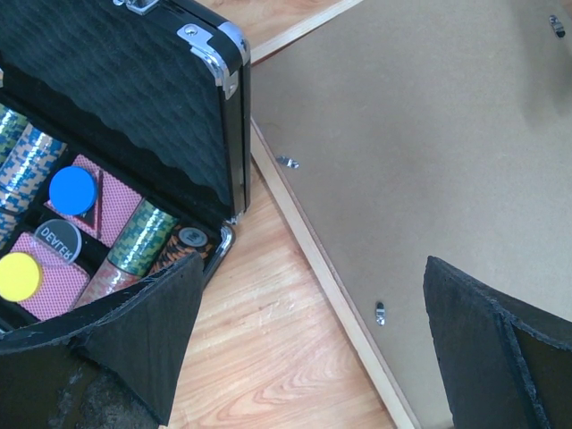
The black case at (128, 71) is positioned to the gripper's left.
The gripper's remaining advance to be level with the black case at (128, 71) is 0.16 meters.
